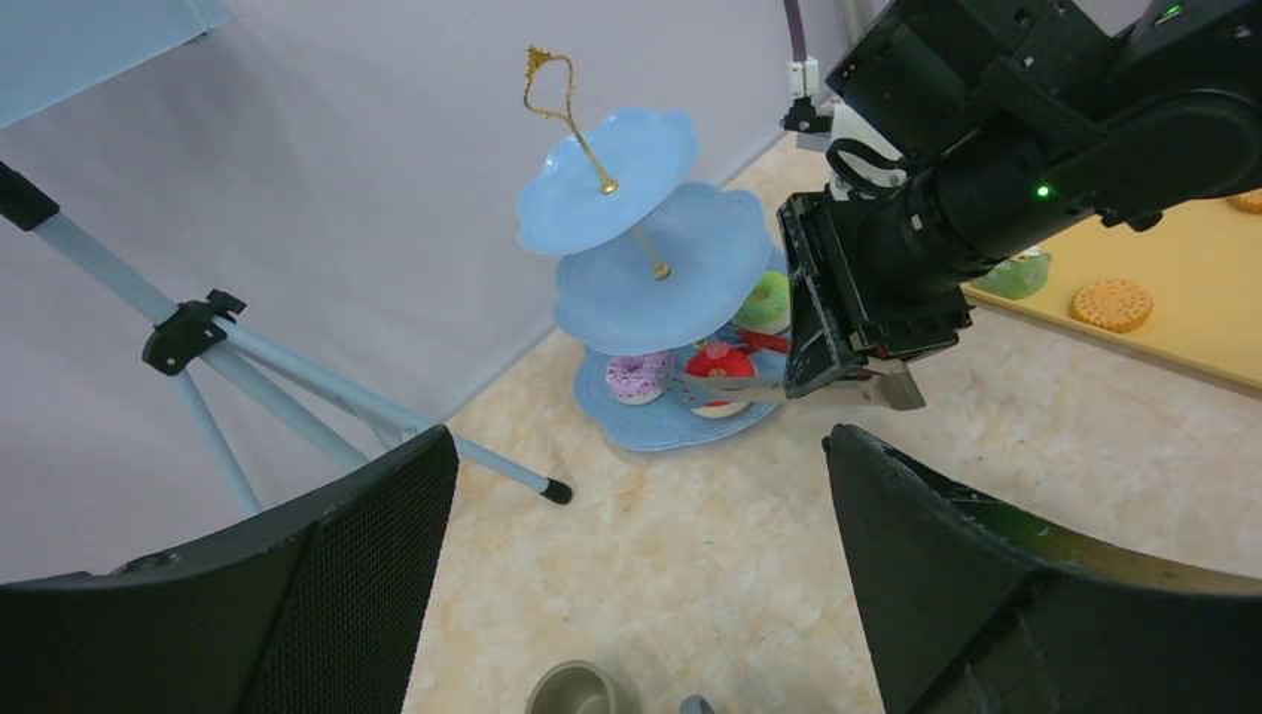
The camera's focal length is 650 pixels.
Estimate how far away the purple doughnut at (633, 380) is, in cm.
62.5
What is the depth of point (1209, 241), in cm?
47.9
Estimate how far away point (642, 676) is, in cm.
45.7
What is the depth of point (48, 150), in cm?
48.3
